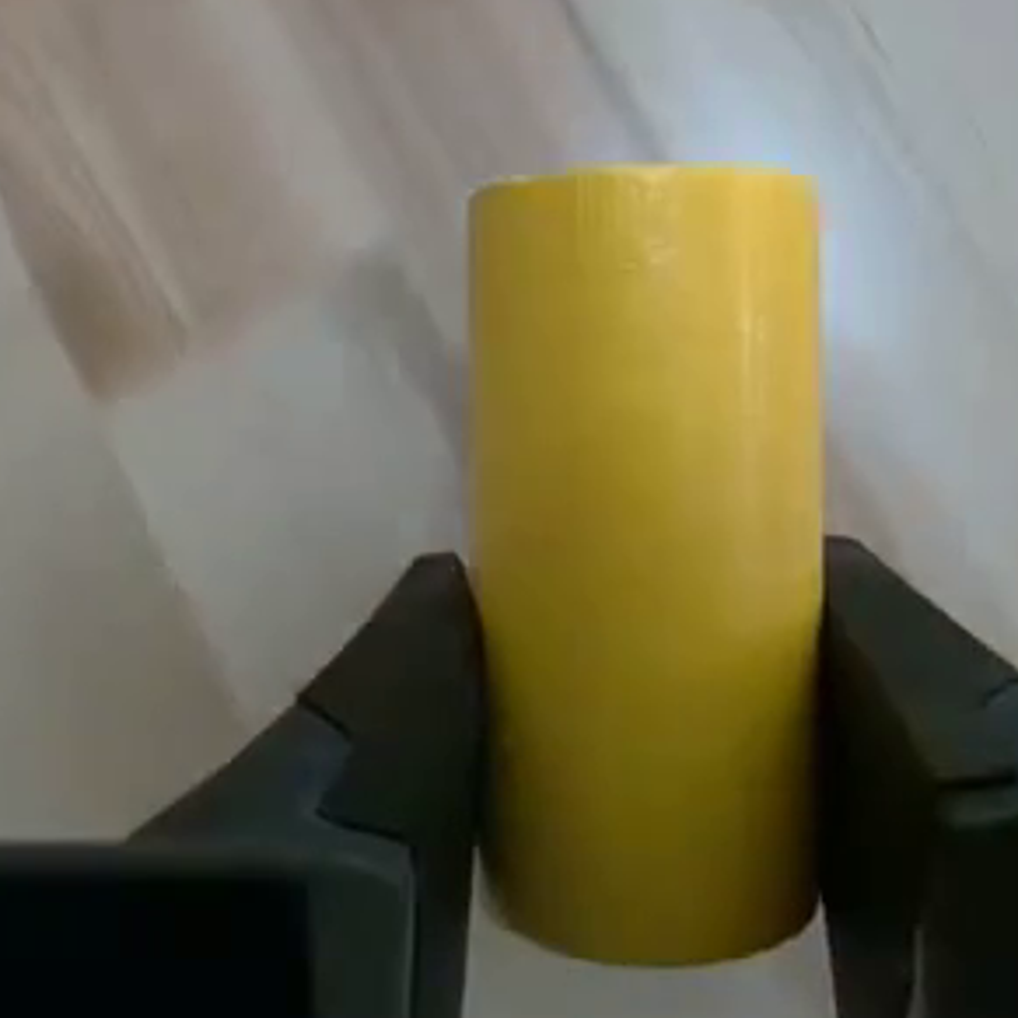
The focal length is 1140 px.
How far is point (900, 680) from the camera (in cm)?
7.7
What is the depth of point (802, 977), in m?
0.08
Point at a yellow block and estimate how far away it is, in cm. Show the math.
Position in the image: (645, 267)
Edge pixels: (643, 168), (653, 963)
Apparent size = √((653 − 643)² + (963 − 168)²) = 795 px
Real size ≈ 5.9 cm
Depth = focal length × real size / apparent size = 1140 × 5.9 / 795 = 8.5 cm
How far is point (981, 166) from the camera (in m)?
0.14
